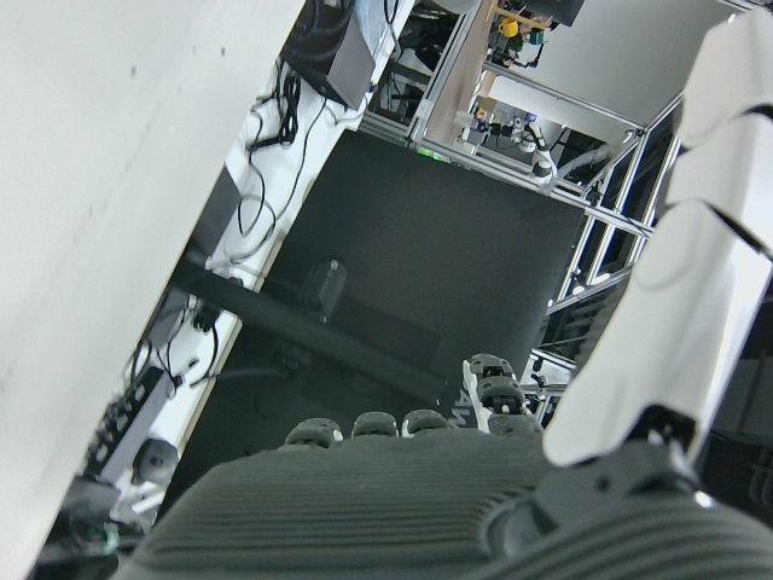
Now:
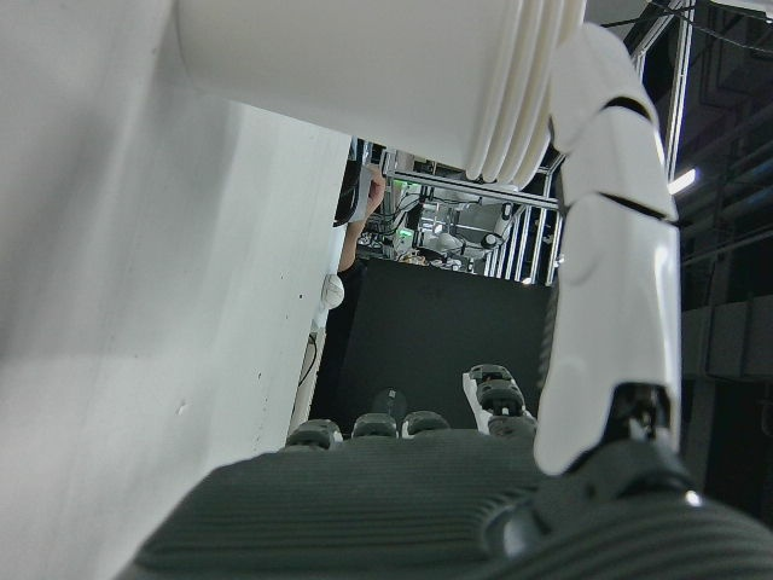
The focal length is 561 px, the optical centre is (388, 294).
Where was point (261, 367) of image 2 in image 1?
[139, 72]
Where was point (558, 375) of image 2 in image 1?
on the gripper
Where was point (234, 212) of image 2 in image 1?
out of view
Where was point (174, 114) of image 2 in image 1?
out of view
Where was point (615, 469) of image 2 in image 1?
on the gripper
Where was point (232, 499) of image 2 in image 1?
on the gripper
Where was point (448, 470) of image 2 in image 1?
on the gripper
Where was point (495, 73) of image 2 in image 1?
out of view
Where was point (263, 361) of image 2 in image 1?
[143, 66]
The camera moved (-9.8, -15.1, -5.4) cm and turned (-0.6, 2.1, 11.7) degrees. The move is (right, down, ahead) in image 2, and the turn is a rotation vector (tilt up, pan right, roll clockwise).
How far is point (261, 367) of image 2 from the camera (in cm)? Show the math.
In image 1: (139, 72)
Lens distortion: small
Corrected for the turn = (139, 72) rotated by (0.6, -2.1, -11.7) degrees = (71, 120)
Disparity in y = 120 - 367 = -247 px
Pixels from centre = 120 - 294 = -174 px
Depth = (focal length * move down - pixels from centre * move ahead) / disparity = (561 * (-15.1) - (-174) * (-5.4)) / (-247) = (-8471.1 - 939.6) / (-247) = -9410.7 / (-247) = 38.1 cm
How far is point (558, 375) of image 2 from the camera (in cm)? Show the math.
In image 1: it moves with the camera, so can't triangulate
Depth ~ 8.4 cm
